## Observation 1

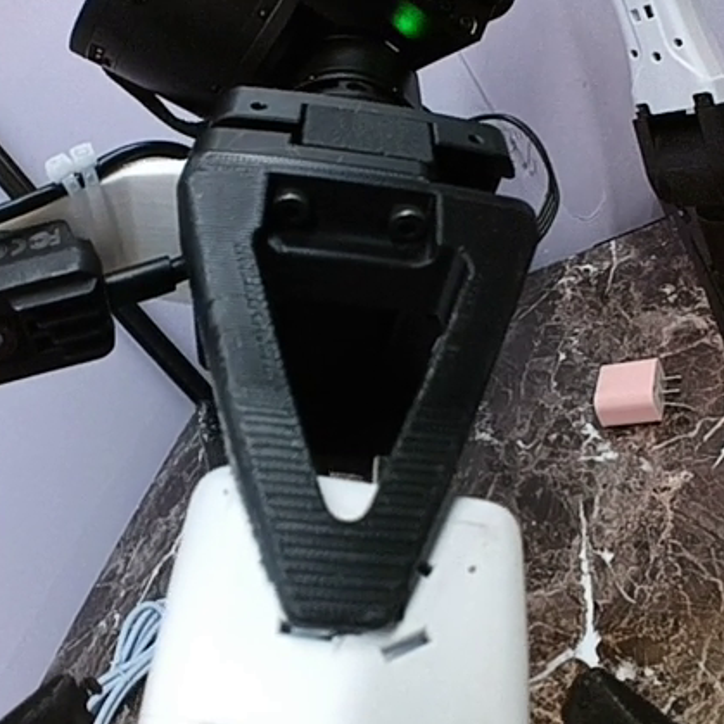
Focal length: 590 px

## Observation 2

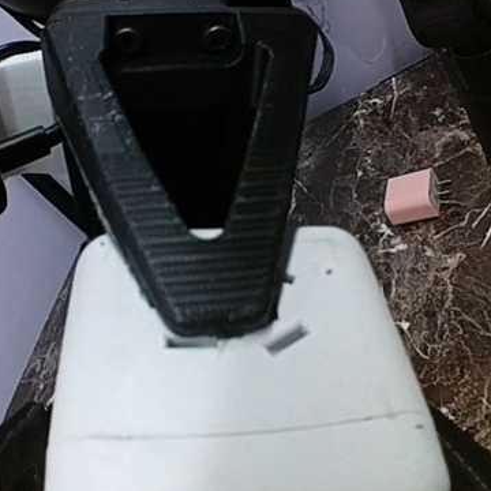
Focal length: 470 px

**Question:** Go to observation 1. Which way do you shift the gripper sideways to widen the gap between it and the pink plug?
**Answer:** left

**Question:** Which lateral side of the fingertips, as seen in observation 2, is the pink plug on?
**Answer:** right

